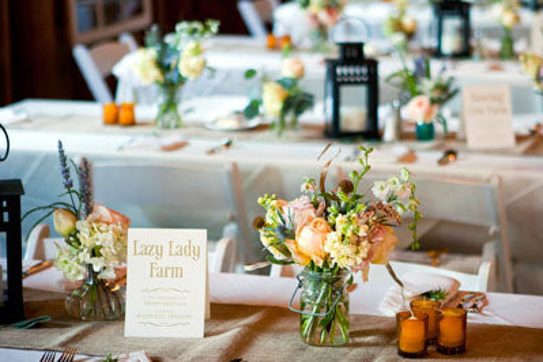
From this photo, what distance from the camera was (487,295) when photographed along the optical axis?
2.45 m

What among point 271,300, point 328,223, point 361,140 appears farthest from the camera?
point 361,140

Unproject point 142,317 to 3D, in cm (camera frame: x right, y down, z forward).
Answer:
(-27, 29, 222)

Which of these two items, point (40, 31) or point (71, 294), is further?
point (40, 31)

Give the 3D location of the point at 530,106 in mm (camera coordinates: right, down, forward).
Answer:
(1451, -416, 5771)

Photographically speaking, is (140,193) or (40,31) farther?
(40,31)

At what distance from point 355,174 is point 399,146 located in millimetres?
1945

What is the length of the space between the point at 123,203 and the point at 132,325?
53.3 inches

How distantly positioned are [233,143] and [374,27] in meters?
4.42

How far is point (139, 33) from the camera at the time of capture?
778cm

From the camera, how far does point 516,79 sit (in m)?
5.56

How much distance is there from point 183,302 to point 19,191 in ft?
1.37

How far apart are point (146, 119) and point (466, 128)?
144cm

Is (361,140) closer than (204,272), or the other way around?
(204,272)

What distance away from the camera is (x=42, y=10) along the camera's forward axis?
615 cm

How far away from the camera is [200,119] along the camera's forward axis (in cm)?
457

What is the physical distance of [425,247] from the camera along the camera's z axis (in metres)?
3.73

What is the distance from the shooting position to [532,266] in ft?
12.3

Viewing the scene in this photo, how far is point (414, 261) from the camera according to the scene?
136 inches

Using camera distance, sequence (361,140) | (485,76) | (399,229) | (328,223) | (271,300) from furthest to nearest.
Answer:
1. (485,76)
2. (361,140)
3. (399,229)
4. (271,300)
5. (328,223)

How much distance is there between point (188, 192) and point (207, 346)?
53.2 inches

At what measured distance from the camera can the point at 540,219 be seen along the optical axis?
3.66 m

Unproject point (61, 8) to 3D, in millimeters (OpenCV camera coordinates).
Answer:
(-1294, -1064, 6478)
